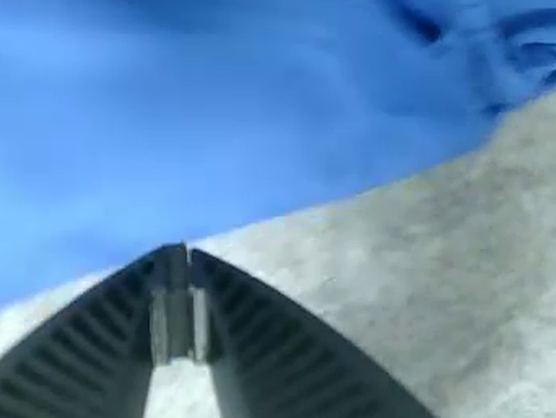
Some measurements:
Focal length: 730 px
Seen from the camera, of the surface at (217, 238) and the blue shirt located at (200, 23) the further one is the surface at (217, 238).
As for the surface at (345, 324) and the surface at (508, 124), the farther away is the surface at (345, 324).
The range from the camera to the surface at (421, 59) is 166 mm.
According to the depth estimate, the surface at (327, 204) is 195 mm from the camera.
